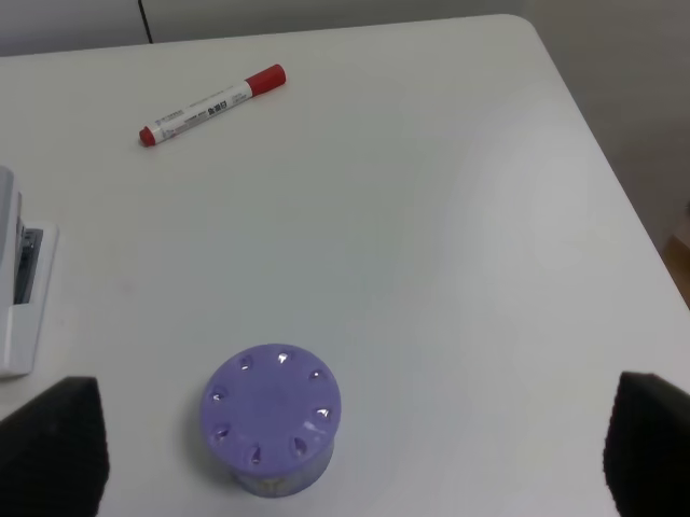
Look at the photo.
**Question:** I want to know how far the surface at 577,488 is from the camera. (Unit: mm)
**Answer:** It's about 376 mm away.

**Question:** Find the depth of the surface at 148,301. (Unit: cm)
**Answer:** That's 46.2 cm.

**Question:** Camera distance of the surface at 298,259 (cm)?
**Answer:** The surface at 298,259 sits about 48.3 cm away.

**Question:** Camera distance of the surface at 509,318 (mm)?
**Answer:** Roughly 448 mm.

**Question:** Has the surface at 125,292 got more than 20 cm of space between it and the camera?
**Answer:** yes

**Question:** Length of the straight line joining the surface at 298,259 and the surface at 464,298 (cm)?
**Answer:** Just about 12.5 cm.

